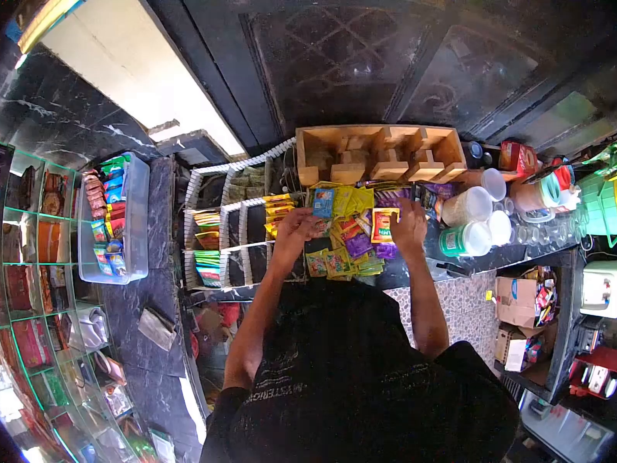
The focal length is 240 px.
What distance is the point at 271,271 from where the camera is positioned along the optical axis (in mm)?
441

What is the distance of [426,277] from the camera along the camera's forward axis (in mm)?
454

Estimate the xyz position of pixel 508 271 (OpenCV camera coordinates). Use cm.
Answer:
(141.7, 28.5, 122.0)

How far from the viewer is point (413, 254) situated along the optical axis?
0.47m

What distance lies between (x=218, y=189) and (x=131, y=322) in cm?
48.6

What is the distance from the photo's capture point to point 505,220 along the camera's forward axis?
489mm

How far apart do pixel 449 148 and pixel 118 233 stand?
94.6 cm

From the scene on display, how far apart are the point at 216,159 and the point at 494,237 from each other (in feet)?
2.59

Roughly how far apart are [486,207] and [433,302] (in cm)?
32.0

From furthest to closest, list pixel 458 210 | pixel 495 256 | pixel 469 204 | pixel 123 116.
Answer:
pixel 495 256 > pixel 458 210 > pixel 469 204 > pixel 123 116

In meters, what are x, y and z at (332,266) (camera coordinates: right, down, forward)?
(0.065, 0.096, 0.646)

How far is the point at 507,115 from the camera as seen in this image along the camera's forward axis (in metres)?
0.42

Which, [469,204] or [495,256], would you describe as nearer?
[469,204]

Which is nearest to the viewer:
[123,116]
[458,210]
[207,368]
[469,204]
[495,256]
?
[123,116]

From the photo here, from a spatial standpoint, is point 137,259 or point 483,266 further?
point 483,266

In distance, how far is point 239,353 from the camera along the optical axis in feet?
1.27

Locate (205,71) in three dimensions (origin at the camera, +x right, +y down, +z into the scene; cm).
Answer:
(-18.0, -27.7, 31.4)

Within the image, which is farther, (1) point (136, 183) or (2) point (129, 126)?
(1) point (136, 183)

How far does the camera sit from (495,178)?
520 millimetres

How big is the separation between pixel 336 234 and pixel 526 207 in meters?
0.69

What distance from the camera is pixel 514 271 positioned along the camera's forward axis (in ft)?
3.76

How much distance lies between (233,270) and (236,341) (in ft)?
1.02

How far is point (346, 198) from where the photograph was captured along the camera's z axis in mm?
627
